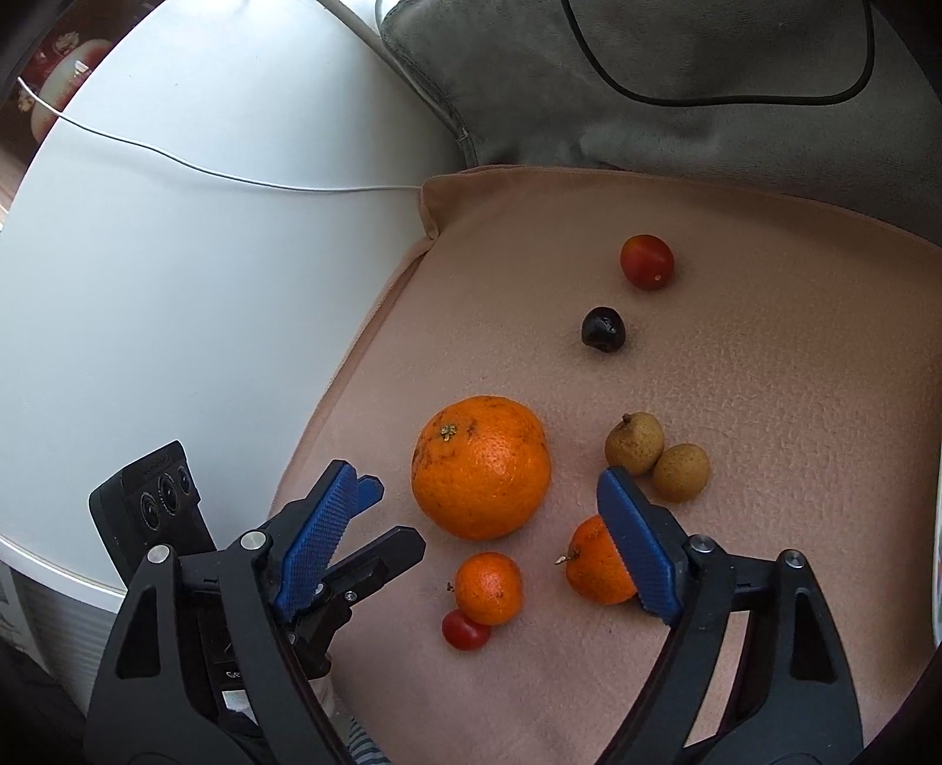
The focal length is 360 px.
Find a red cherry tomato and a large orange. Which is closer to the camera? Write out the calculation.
Red cherry tomato: at (646, 256), depth ≈ 17.5 cm
Large orange: at (482, 458), depth ≈ 15.5 cm
Comparison: 15.5 < 17.5
Answer: large orange
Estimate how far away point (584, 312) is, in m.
0.21
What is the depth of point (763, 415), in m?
0.13
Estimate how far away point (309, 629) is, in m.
0.09
